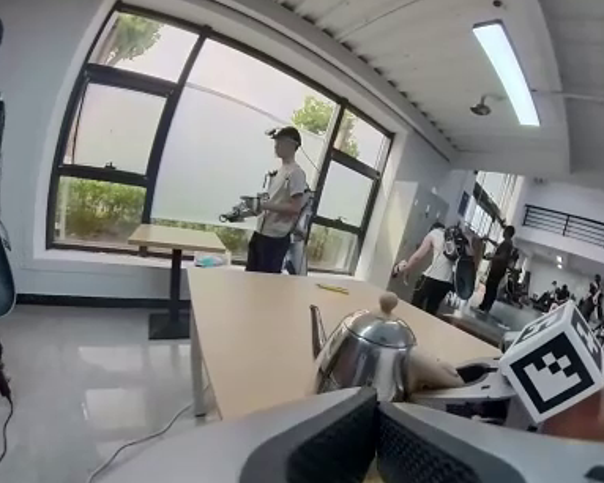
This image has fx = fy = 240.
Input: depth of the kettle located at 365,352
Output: 0.23 metres.
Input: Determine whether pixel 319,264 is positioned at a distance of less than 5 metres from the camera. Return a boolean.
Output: True
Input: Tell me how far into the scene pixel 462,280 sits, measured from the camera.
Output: 1.80 metres.
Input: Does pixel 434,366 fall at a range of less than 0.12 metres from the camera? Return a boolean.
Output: False
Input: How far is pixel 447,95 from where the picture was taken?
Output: 2.28 metres.
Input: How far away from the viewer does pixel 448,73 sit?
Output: 1.93 metres.
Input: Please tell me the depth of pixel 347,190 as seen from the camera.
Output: 3.13 metres.
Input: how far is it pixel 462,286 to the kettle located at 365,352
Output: 2.10 metres.
